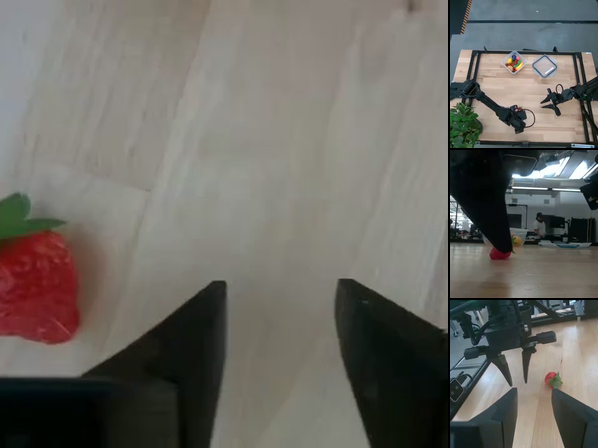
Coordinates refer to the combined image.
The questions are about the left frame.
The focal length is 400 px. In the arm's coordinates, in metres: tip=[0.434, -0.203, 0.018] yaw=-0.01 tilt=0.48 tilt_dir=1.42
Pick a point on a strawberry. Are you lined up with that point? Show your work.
Strawberry: pixel (16, 285)
Spot straight below the gripper: (264, 297)
Error right in the picture ≈ -0.065 m
Error up in the picture ≈ 0.004 m
Picture right, in the arm's axes = (cos(yaw), sin(yaw)) = (cos(-0.01), sin(-0.01)) = (1.000, -0.010)
Picture up, in the arm's axes = (-sin(yaw), cos(yaw)) = (0.010, 1.000)
Move = error right × picture right + error up × picture up = -0.065 × (1.000, -0.010) + 0.004 × (0.010, 1.000) = (-0.065, 0.005) m
New position = tip + move = (0.434, -0.203) + (-0.065, 0.005) = (0.369, -0.198) m
Distance to move = √((-0.065)² + 0.005²) = 0.065 m
Lined up (within 0.02 m)? 0.065 ≥ 0.02, so no
